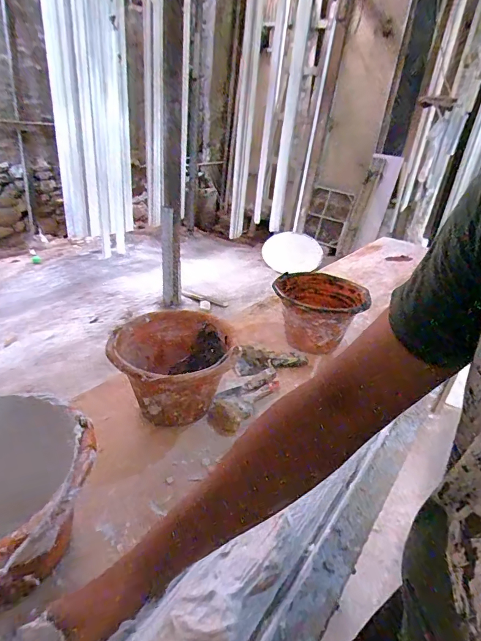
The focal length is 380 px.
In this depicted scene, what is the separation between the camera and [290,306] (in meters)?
1.000

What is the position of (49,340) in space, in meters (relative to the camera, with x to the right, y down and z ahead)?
(-1.170, 0.125, 2.329)

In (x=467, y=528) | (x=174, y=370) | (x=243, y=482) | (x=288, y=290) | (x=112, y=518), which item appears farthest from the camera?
(x=288, y=290)

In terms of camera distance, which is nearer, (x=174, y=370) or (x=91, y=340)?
(x=174, y=370)

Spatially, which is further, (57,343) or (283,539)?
(57,343)

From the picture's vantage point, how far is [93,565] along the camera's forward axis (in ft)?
1.690

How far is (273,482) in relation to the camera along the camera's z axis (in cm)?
38.7

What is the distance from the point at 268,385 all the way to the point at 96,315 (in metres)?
2.161

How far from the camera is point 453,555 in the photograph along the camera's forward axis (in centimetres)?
29.0

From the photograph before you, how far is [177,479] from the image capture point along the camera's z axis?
0.651 m

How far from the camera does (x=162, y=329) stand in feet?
2.738

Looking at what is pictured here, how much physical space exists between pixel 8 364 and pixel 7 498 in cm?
183.1

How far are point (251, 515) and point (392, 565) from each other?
1.246m

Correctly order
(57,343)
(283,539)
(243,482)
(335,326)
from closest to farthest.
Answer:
(243,482), (283,539), (335,326), (57,343)

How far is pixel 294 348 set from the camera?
1.027 metres

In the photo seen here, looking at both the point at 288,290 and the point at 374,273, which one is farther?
the point at 374,273

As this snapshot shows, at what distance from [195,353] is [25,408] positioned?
0.356 meters

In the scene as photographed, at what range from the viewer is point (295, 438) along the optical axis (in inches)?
15.34

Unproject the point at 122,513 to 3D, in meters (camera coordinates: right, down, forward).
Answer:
(-0.181, 0.296, 0.584)

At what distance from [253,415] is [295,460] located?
1.381 feet

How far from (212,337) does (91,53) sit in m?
2.031

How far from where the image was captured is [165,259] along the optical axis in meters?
2.530

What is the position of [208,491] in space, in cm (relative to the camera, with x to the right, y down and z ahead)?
(-3.1, 17.0, 37.8)
